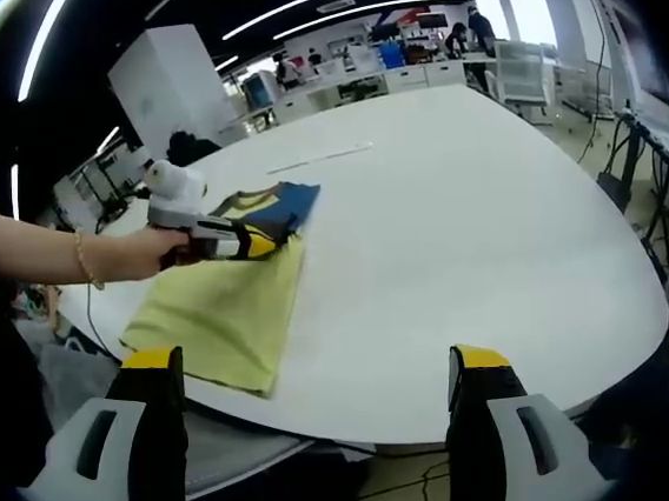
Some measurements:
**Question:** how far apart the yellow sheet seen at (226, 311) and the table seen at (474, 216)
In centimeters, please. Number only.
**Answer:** 35.5

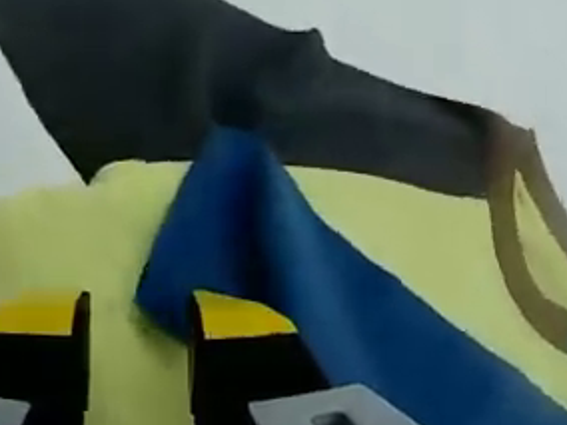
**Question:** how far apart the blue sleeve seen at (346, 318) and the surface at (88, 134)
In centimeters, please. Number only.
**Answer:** 13.5

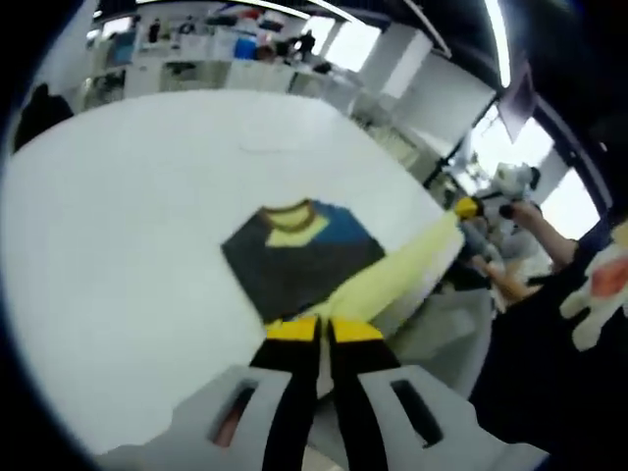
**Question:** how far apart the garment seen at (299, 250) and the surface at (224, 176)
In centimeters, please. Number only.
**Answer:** 25.5

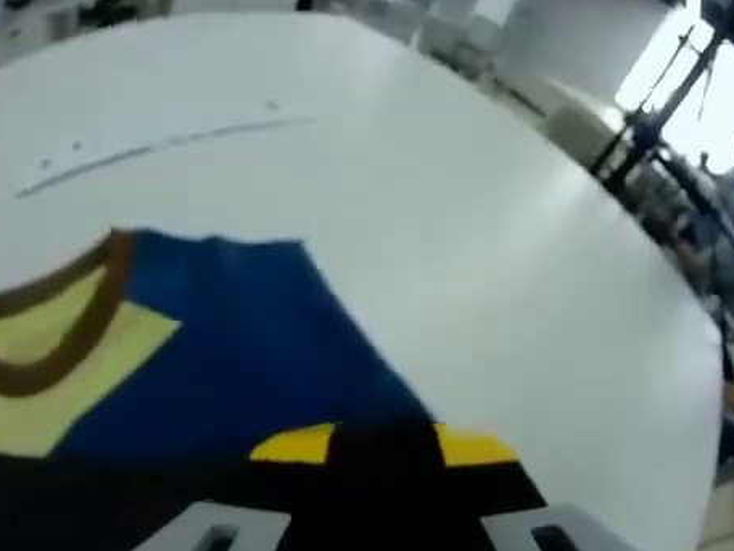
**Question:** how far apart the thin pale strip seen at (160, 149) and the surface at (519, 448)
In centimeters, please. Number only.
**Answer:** 33.2

